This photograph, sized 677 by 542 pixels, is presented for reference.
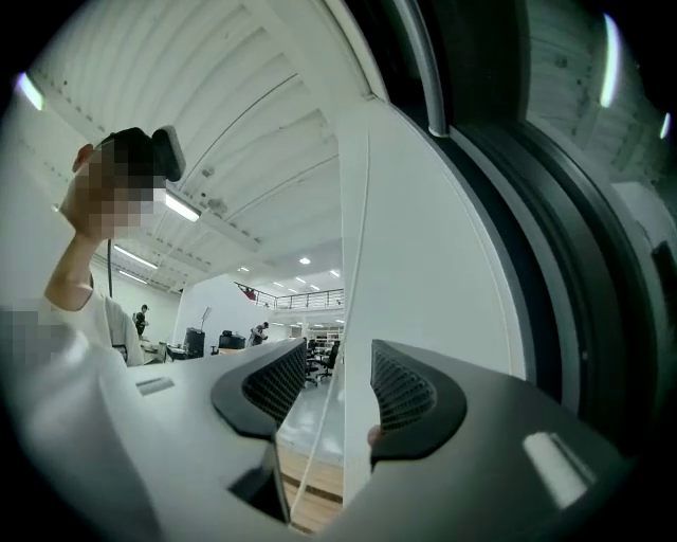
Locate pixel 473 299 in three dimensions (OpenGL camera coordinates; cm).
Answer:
(16.5, -3.9, -15.8)

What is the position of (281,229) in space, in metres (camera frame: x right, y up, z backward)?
(-0.756, 0.506, -2.058)

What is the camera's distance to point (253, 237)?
7.209 ft

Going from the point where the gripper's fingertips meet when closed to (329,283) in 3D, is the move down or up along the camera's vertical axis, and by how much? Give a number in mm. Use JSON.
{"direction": "down", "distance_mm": 393}

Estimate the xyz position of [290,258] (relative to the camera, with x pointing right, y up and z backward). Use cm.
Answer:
(-116.5, 19.3, -381.3)

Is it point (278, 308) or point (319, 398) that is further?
point (278, 308)

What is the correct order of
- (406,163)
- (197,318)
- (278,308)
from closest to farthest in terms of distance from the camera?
(406,163) → (197,318) → (278,308)

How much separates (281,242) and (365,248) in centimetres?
202.9

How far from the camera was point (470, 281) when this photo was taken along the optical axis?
167mm

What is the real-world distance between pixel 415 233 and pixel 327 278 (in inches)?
155.46

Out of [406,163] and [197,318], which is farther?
[197,318]

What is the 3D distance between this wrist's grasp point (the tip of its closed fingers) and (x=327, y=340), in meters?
4.63

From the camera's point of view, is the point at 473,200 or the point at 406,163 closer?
the point at 473,200

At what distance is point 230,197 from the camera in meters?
1.50

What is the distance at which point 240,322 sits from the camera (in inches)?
158.93

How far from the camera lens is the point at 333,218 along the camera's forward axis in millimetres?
1842

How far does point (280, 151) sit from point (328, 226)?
0.95 m

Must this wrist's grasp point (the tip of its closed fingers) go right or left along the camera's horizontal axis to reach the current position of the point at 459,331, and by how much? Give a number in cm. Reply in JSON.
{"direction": "right", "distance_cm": 15.0}

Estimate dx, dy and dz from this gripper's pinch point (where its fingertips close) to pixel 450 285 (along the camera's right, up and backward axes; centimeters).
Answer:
(15.0, 2.9, -7.2)

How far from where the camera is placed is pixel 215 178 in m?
1.25

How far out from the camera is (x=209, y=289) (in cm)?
357.2

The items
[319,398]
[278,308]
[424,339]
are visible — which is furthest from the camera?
[278,308]

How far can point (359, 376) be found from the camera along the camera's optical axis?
18.4 cm

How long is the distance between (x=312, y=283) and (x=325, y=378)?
2445mm

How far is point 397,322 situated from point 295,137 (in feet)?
4.67

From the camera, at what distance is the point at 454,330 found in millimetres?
157

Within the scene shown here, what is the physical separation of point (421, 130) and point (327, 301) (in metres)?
4.39
